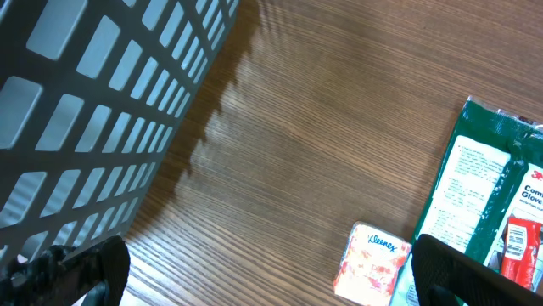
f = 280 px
Relative to the jaws, the side-to-side position of the green package is 22 centimetres to the right.
The gripper's remaining advance to be level with the green package is 16 centimetres.
